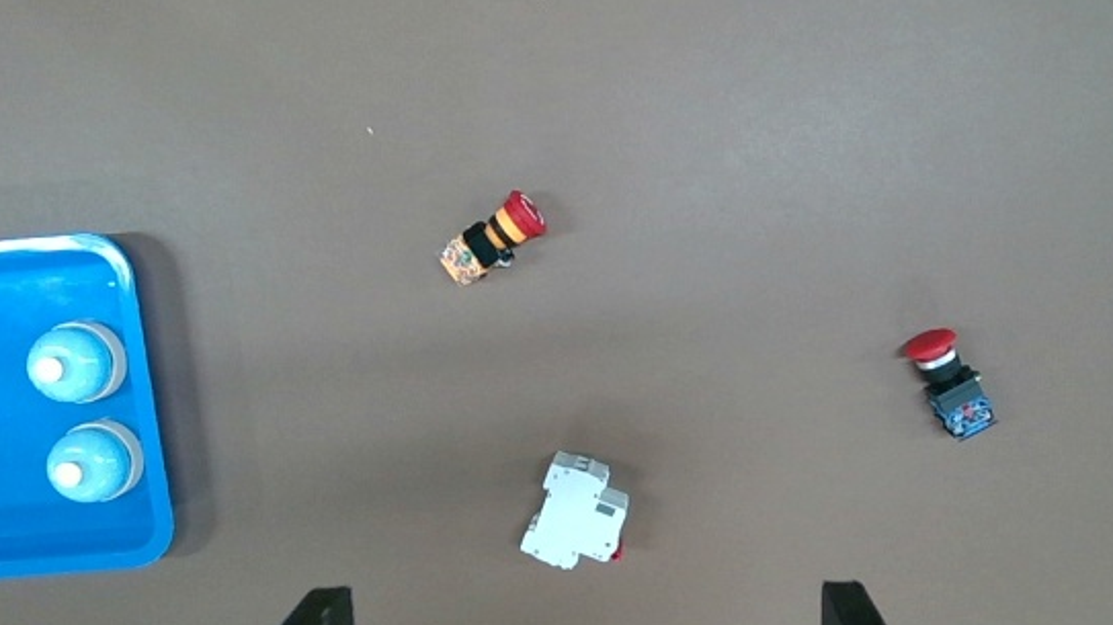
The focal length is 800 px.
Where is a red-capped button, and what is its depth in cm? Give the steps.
Location: (933, 343)
Endpoints: (908, 356), (954, 333)
Span in the image = √((954 - 908)² + (356 - 333)²) = 51 px
True span ≈ 3.6 cm
Distance from the camera = focal length · true span / span in the image = 800 · 3.6 / 51 = 56.5 cm
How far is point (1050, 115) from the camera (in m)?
0.57
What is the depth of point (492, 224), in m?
0.58
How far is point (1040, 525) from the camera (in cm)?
61.3
